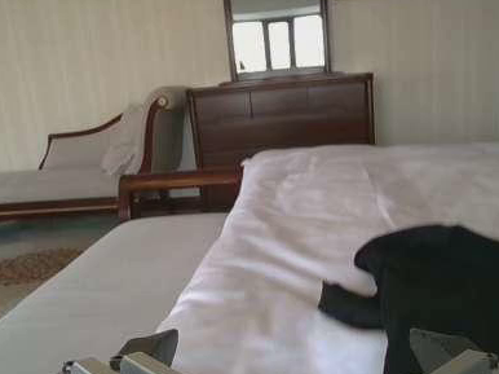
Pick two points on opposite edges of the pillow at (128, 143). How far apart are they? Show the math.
Real size ≈ 46.3 cm
Edges: (115, 175), (144, 108)
Apparent size = √((144 − 115)² + (175 − 108)²) = 73 px
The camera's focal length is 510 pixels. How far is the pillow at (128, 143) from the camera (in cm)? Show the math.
Depth = focal length × real size ÷ apparent size = 510 × 46.3 ÷ 73 = 323.5 cm
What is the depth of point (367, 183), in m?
1.091
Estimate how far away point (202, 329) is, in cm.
51.7
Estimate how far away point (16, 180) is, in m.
3.378
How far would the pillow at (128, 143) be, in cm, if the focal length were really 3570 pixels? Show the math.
Depth = focal length × real size ÷ apparent size = 3570 × 46.3 ÷ 73 = 2264.3 cm
